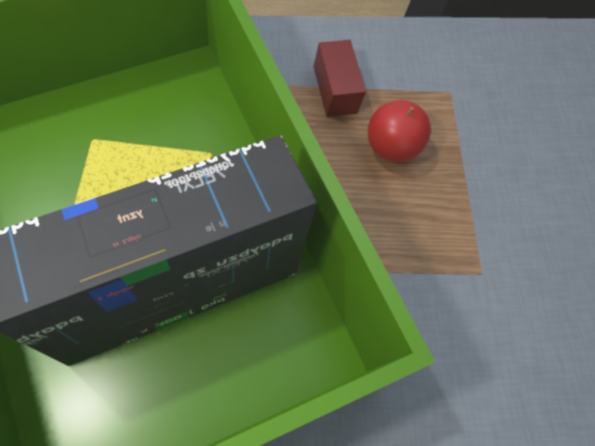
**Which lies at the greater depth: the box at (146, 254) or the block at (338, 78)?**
the block

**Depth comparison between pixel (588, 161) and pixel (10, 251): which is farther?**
pixel (588, 161)

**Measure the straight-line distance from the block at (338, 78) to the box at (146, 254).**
approximately 11.6 inches

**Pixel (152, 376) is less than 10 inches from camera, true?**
no

